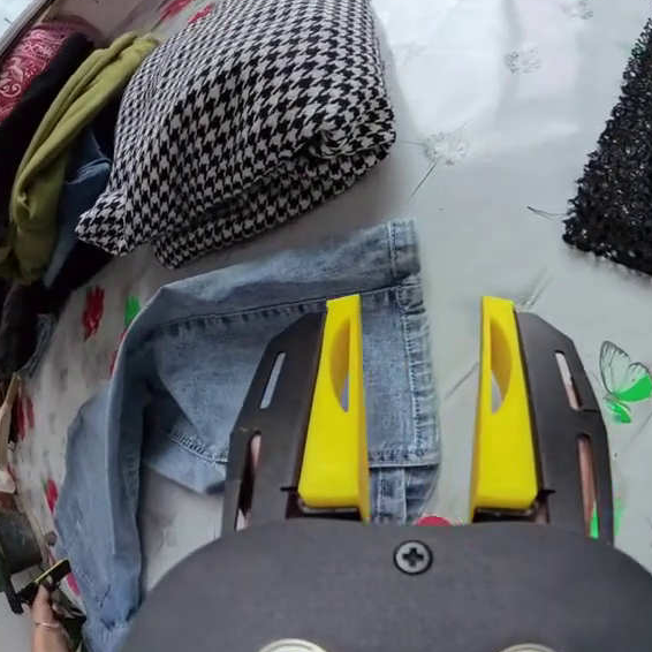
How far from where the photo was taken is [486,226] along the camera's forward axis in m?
0.186

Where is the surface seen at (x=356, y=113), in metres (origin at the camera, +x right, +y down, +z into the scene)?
(0.012, -0.123, 0.164)

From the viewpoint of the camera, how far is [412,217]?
211 millimetres

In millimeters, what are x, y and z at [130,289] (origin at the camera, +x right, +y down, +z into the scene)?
(-249, -42, 379)

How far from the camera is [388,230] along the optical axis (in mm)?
201

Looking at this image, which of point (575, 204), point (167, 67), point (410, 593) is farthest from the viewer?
point (167, 67)

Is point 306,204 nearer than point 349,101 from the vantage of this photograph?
No

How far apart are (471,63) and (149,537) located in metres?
0.609

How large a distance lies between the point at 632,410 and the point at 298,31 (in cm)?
31.1

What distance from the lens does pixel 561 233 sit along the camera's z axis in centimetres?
16.2

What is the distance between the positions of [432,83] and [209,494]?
41.6 cm

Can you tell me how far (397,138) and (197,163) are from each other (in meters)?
0.152

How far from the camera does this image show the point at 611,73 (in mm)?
141

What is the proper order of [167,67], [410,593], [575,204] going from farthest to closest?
[167,67]
[575,204]
[410,593]

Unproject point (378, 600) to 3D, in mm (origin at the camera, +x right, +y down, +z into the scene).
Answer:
(6, 44, 41)

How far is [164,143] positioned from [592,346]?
11.90 inches

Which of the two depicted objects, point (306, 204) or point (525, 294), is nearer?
point (525, 294)

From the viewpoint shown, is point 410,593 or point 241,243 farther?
point 241,243

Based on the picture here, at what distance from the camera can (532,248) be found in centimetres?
17.1

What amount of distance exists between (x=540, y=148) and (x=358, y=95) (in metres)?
0.132

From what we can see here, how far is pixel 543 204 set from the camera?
169mm

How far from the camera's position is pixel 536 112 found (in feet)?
0.568

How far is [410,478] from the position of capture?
0.188 meters
